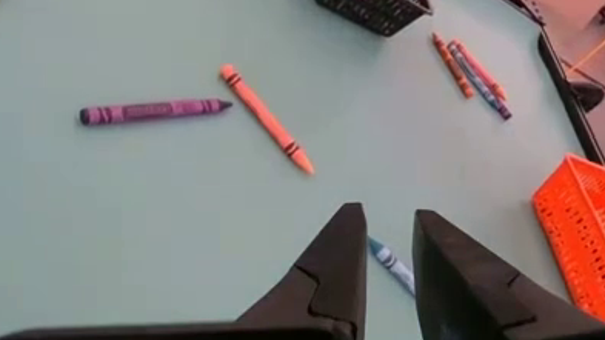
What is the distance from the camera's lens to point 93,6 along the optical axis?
311mm

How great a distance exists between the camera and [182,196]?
264 mm

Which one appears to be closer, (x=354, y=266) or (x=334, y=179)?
(x=354, y=266)

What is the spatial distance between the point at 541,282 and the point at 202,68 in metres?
0.305

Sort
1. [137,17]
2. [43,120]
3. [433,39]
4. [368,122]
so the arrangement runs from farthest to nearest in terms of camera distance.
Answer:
[433,39], [368,122], [137,17], [43,120]

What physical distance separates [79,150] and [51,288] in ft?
0.241

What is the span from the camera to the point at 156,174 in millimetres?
264

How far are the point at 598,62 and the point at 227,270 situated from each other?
175.55 inches

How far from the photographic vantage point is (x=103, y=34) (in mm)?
303

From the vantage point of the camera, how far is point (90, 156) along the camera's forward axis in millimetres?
253

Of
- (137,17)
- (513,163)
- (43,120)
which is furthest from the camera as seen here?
(513,163)

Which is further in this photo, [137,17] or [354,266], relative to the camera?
[137,17]

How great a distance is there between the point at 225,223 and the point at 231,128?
7.1cm

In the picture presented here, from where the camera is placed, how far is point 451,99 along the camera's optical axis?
48.6 centimetres

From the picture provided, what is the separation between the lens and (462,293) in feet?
0.232

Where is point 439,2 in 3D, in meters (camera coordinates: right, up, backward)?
(0.174, 0.213, -0.609)

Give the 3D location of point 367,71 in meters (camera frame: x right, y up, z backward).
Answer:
(0.058, 0.087, -0.432)

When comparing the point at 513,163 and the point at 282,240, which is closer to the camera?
the point at 282,240

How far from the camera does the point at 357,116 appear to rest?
0.387m

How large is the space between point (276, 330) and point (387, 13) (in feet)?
1.493

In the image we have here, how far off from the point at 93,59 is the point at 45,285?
13.7cm

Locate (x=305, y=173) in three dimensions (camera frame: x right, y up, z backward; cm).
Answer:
(0.3, -0.2, -32.2)

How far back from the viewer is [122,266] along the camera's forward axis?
22.4 centimetres
